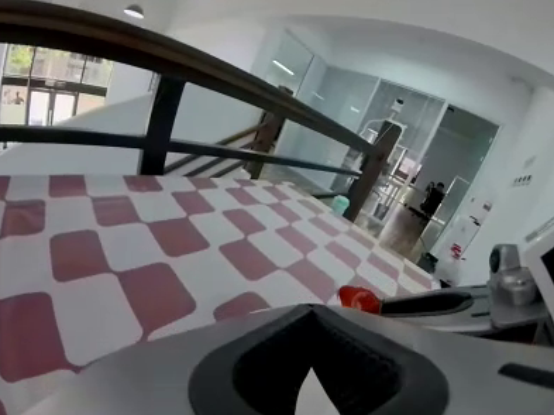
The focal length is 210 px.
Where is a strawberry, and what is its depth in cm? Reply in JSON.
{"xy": [357, 298], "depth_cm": 15.0}
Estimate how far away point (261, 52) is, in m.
2.683
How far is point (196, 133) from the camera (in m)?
1.846
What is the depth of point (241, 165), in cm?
251.6
